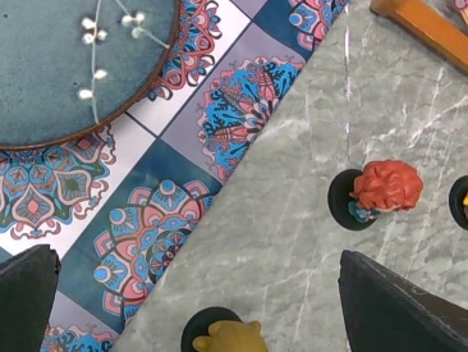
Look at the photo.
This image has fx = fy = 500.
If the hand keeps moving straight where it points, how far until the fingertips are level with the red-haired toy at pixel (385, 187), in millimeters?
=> 139
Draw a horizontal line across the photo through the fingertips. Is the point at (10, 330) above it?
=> no
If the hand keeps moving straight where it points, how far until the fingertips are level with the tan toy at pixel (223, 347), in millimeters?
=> 38
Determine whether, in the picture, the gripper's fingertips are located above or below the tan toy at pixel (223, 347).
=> above
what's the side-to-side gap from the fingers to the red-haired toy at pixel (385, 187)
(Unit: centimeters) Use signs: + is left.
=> -11.6
